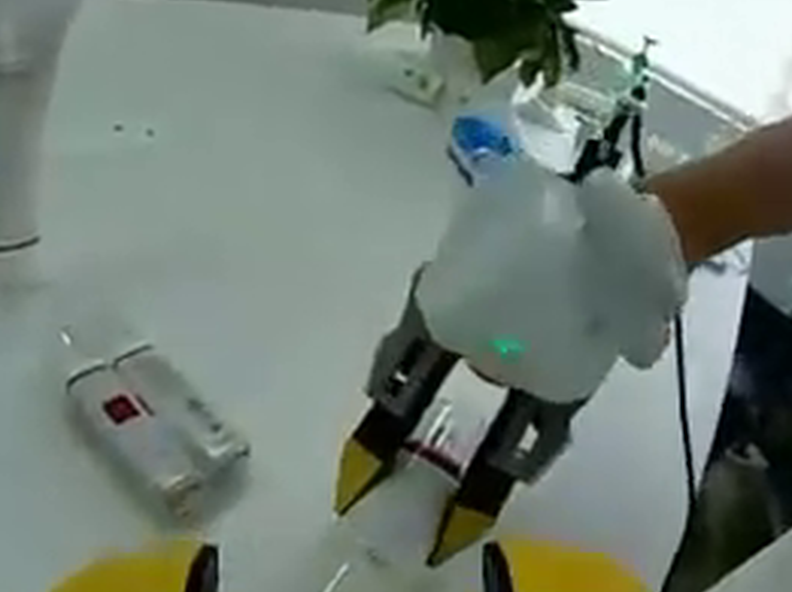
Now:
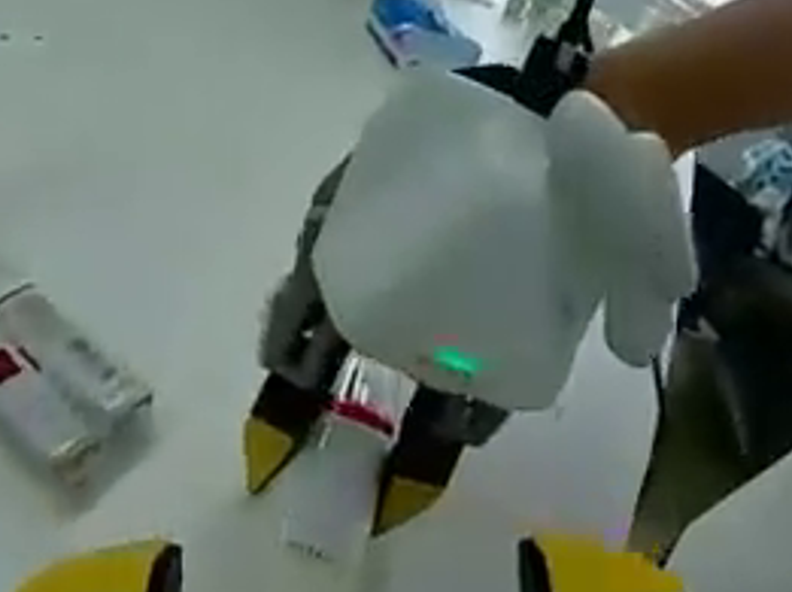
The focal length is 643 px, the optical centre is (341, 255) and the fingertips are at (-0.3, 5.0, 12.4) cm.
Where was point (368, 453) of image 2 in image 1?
[438, 489]
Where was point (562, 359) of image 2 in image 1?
[591, 367]
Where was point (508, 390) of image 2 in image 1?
[547, 380]
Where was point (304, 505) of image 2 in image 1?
[378, 524]
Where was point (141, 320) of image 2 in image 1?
[244, 385]
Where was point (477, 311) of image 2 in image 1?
[526, 318]
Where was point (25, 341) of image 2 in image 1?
[143, 391]
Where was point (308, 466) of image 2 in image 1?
[388, 492]
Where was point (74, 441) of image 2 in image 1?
[181, 477]
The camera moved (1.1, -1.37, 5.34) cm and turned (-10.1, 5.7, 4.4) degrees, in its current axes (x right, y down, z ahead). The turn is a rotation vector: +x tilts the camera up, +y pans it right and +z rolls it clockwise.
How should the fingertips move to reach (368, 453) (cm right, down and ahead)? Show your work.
In image 1: (438, 489)
Lens distortion: too large to triangulate
Depth ≈ 25.1 cm
Right of the camera ≈ 1.1 cm
Down from the camera ≈ 8.0 cm
From the fingertips = (right, down, depth) - fingertips = (1.1, 8.0, 25.1) - (-0.3, 5.0, 12.4) = (1.4, 3.0, 12.7) cm
Would the fingertips close on that exact spot? no
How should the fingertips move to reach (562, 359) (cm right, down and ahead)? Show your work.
In image 1: (591, 367)
Lens distortion: too large to triangulate
Depth ≈ 13.9 cm
Right of the camera ≈ 5.0 cm
Down from the camera ≈ 2.4 cm
From the fingertips = (right, down, depth) - fingertips = (5.0, 2.4, 13.9) - (-0.3, 5.0, 12.4) = (5.3, -2.6, 1.5) cm
Would the fingertips close on that exact spot? no
